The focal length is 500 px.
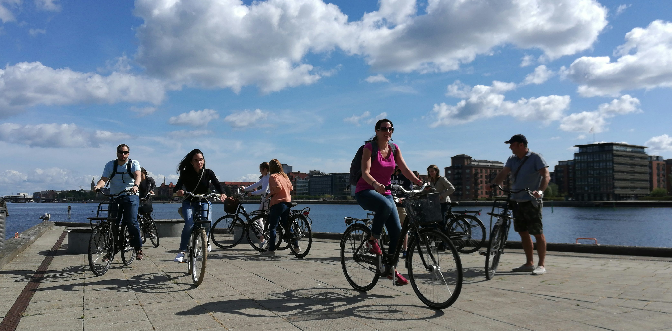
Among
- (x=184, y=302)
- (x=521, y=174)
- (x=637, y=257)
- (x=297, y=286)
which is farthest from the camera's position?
(x=637, y=257)

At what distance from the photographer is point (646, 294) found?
522 cm

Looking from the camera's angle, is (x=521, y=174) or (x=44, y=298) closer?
(x=44, y=298)

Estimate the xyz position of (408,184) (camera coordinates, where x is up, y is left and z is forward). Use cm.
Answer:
(-35, -134, 923)

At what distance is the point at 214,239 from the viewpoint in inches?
422

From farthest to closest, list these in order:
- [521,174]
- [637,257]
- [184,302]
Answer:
[637,257], [521,174], [184,302]

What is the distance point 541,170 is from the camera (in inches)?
270

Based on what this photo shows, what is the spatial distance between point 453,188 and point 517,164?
6.61ft

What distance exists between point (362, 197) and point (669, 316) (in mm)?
2909

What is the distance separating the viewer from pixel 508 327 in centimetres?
388

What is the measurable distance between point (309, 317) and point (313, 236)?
9.76 m

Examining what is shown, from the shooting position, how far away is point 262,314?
4.35m

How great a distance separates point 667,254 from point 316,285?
6859 millimetres

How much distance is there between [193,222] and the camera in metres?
6.57

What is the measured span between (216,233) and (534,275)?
7.24 m

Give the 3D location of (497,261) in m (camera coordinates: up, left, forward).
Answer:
(-1.28, -2.14, 6.60)

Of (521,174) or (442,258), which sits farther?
(521,174)

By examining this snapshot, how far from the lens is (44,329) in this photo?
3946 millimetres

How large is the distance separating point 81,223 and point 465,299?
2156cm

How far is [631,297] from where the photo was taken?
5.06 m

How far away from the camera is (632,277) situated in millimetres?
6424

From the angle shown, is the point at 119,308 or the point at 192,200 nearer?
the point at 119,308

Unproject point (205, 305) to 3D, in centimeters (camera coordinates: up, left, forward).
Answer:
(-135, 125, 474)
